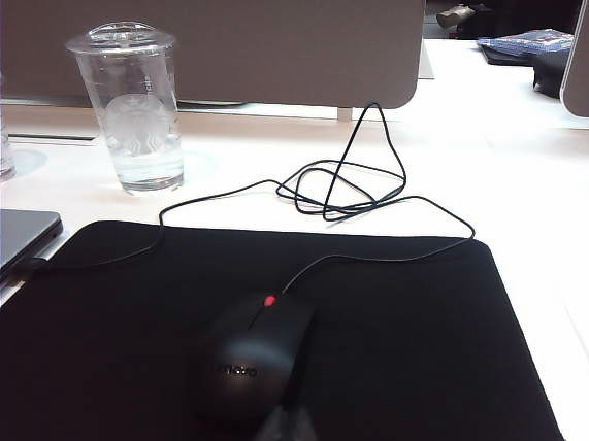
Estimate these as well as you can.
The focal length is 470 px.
Question: The mouse at 241,360 or the cup at 125,61: which one is nearer the camera?
Answer: mouse

Question: I'd like to know the width of the mouse at 241,360. I need it in m. Just the number.
Answer: 0.057

